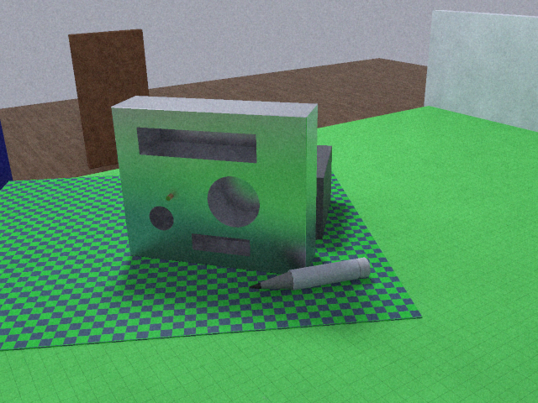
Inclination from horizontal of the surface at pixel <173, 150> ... 0 deg
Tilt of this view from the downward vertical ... 67 deg
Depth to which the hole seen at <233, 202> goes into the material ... 3 cm
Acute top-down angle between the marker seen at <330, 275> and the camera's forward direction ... 73 deg
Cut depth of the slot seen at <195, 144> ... 4 cm
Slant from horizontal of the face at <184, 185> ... 90 deg
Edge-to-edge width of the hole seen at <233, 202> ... 5 cm
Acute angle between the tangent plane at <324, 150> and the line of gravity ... 90 deg
